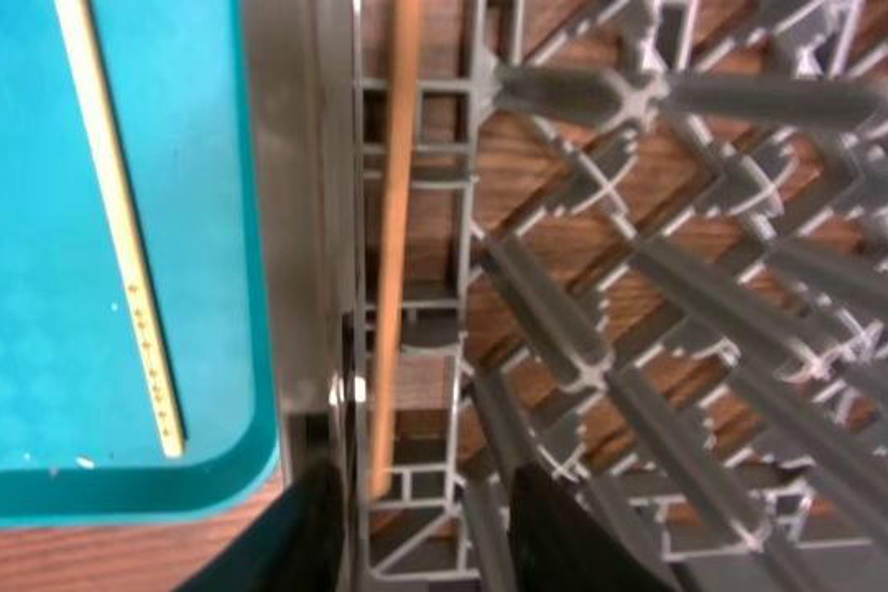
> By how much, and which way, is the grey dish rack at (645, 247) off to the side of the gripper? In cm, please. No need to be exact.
Around 7 centimeters to the right.
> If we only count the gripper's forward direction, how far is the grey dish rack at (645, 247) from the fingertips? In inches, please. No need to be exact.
4 inches more.
